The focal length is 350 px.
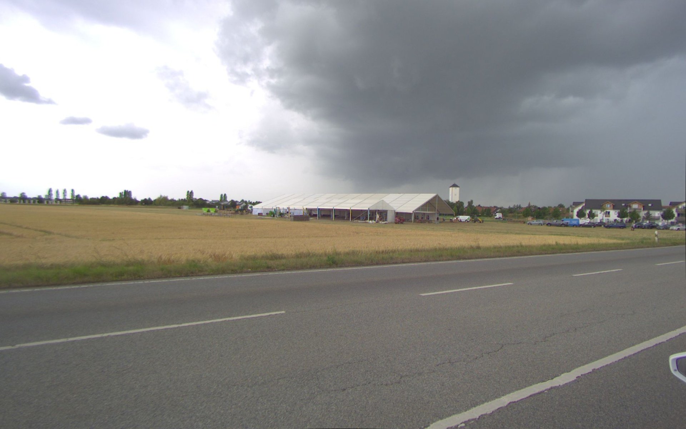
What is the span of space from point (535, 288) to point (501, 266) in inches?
142

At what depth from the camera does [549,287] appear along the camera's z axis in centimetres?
795

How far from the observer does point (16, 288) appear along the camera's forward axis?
22.3ft

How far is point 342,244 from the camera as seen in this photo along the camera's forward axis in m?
16.8

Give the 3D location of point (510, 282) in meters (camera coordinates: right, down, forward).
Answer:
(3.89, 1.50, 8.31)

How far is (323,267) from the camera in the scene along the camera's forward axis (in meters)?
10.4

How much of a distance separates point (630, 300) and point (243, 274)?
823cm

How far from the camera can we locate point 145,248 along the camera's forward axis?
13.5 metres

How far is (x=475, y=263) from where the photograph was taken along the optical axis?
38.6 ft

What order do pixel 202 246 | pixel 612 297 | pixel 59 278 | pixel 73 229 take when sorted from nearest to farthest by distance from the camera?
pixel 612 297 → pixel 59 278 → pixel 202 246 → pixel 73 229

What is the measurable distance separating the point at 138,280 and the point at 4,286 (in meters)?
2.31

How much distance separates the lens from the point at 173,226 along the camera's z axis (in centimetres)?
3154

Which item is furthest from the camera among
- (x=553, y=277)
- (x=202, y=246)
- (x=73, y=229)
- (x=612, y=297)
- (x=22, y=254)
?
(x=73, y=229)

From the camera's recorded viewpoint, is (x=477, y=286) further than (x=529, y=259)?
No

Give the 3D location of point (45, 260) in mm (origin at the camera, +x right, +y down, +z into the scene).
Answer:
(-8986, 1238, 10542)

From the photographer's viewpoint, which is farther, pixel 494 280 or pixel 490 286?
pixel 494 280

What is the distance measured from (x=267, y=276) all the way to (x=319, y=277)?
128cm

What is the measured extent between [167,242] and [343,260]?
9356 mm

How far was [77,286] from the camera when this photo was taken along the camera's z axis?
7.12m

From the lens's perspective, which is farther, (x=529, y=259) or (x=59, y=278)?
(x=529, y=259)

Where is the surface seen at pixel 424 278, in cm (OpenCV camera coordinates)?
(198, 147, 879)

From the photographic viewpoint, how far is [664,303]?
6.51m

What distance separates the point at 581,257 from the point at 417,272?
28.9 ft
